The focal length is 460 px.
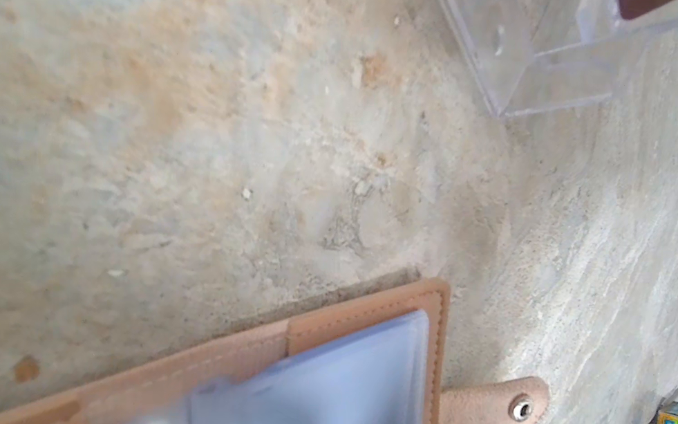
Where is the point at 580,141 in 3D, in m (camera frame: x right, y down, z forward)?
(0.097, -0.024, 0.205)

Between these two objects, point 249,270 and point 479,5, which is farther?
point 479,5

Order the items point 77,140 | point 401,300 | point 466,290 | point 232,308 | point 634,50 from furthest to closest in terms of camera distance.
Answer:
point 634,50 → point 466,290 → point 401,300 → point 232,308 → point 77,140

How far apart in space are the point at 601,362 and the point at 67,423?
0.315m

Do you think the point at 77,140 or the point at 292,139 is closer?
the point at 77,140

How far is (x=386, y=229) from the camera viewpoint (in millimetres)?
122

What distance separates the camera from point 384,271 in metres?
0.125

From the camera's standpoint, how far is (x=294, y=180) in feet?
0.322

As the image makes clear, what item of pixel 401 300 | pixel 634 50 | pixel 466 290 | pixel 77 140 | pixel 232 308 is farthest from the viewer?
pixel 634 50

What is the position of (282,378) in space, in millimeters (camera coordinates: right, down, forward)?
(-12, 33, 93)

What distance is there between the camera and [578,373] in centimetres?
26.5

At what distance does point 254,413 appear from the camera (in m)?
0.088

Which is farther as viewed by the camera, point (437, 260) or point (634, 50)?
point (634, 50)

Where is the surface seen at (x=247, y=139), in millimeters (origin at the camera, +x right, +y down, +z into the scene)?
(-18, -12, 89)

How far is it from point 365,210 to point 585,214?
0.151 metres

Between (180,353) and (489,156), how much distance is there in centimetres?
11.2

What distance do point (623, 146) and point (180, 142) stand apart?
0.232 metres

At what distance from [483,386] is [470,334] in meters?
0.019

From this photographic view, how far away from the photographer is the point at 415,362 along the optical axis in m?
0.126

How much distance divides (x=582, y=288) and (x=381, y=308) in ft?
0.545

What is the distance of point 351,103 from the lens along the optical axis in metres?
0.107

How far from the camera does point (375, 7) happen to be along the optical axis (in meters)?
0.109

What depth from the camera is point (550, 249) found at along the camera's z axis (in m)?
0.202
